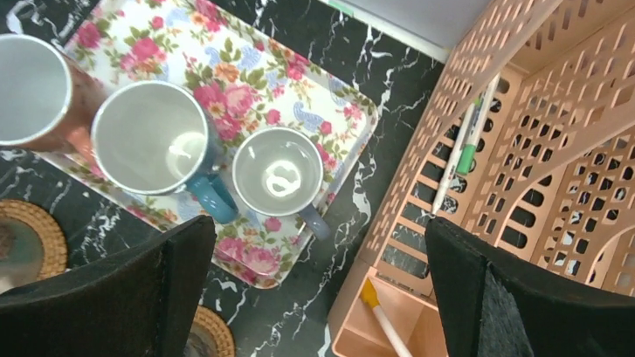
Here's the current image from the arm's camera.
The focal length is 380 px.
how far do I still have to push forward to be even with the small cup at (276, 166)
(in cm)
About 16.2 centimeters.
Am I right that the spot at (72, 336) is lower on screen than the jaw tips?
Yes.
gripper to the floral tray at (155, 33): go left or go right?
Left, as far as I can tell.
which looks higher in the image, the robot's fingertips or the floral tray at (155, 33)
The floral tray at (155, 33) is higher in the image.
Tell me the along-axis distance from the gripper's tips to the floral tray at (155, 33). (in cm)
27.9 centimeters from the fingertips.
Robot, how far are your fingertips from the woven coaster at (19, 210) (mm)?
approx 354 millimeters
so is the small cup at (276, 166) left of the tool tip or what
Yes.
